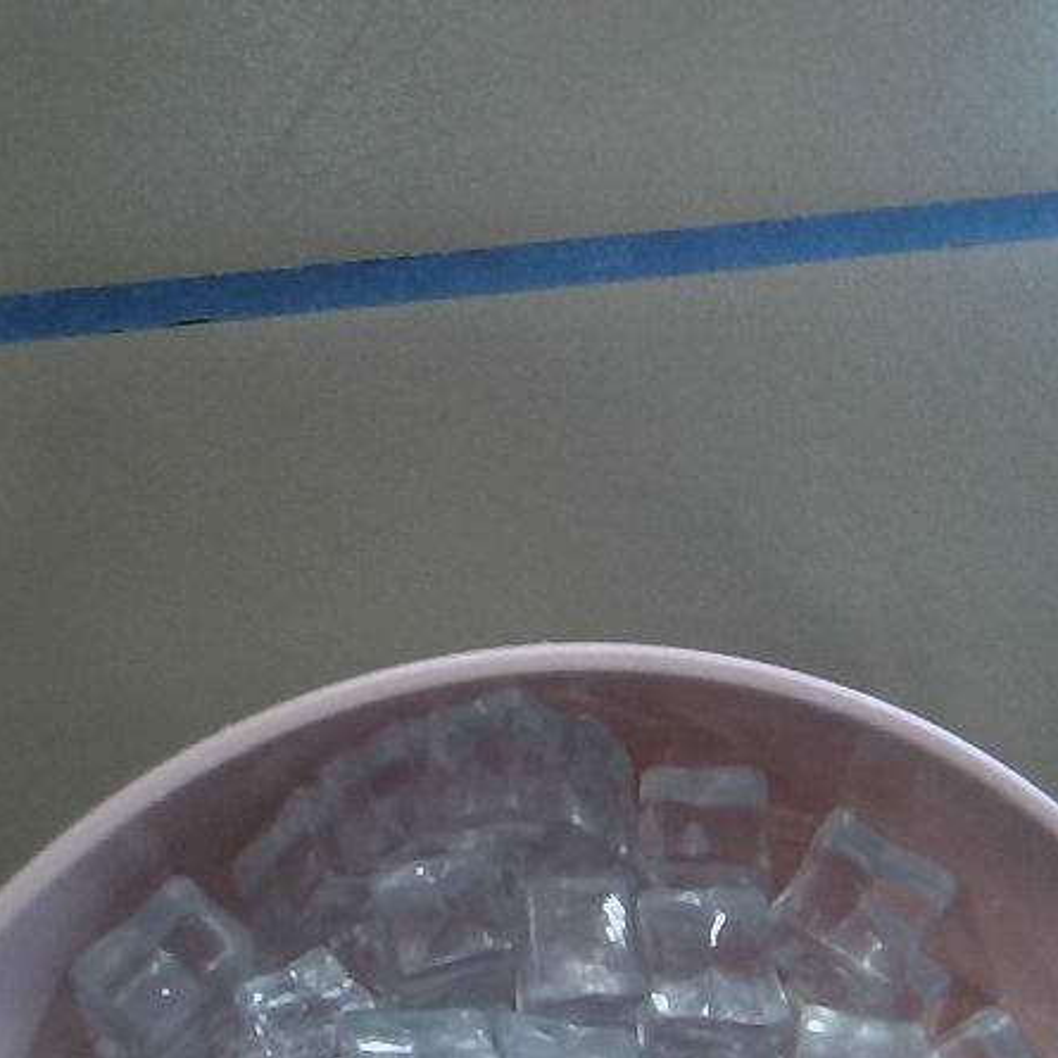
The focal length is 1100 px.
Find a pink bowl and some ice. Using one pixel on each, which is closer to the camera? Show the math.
Pink bowl: pixel (1056, 937), depth ≈ 16.6 cm
Ice: pixel (702, 819), depth ≈ 18.9 cm
Compare the depths: 16.6 < 18.9
Closer to the camera: pink bowl
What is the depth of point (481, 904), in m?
0.18
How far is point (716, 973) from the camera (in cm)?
18.2
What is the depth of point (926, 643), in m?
0.24
